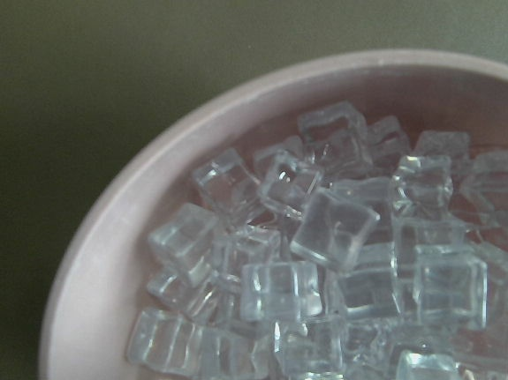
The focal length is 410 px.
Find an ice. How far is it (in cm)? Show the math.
Position in the image: (337, 225)
Edge pixels: (320, 264), (348, 200)
Apparent size = √((348 − 320)² + (264 − 200)²) = 70 px
Physical size ≈ 2.6 cm
Distance from the camera = focal length × physical size / apparent size = 410 × 2.6 / 70 = 15.2 cm
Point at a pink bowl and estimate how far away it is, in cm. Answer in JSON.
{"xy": [436, 90], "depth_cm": 12.2}
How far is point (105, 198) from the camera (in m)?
0.100
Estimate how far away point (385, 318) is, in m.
0.161
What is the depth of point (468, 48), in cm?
19.8
